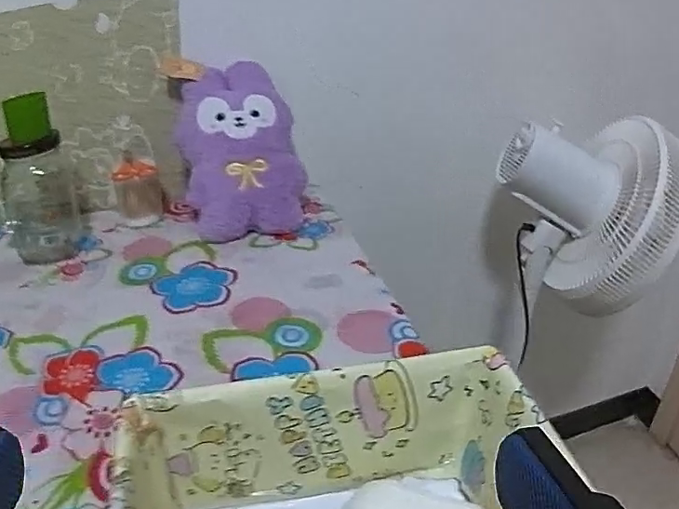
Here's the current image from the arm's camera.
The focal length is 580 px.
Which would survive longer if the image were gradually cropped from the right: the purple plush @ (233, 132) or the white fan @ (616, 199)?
the purple plush
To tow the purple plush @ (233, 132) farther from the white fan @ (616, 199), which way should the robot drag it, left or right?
left
